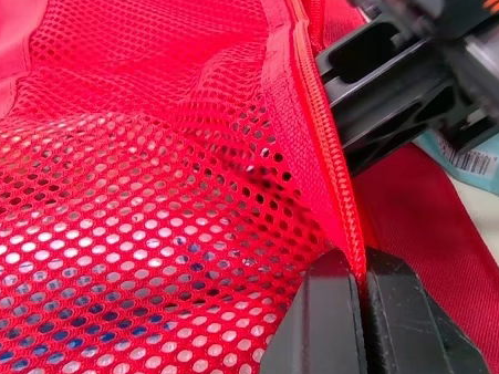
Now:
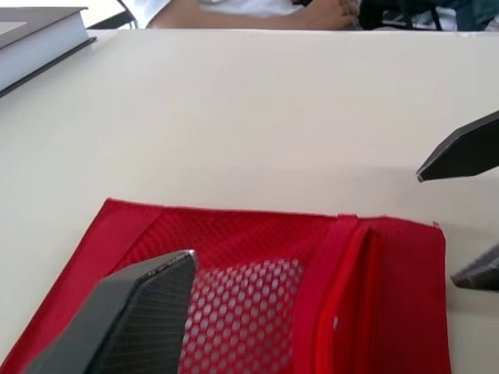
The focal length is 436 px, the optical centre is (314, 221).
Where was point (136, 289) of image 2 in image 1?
on the gripper
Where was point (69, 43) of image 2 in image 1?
out of view
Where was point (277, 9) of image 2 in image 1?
out of view
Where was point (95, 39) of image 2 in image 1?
out of view
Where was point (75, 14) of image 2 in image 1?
out of view
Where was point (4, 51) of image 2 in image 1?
out of view
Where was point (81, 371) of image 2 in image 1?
on the gripper
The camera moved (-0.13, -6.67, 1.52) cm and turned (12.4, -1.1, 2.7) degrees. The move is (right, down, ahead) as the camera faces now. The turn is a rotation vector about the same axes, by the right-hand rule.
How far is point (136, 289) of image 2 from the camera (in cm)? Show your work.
Same point in image 1: it moves with the camera, so can't triangulate
Depth ≈ 7.4 cm
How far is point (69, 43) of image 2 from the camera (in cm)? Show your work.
Same point in image 1: out of view, so can't triangulate
Depth ≈ 48.6 cm
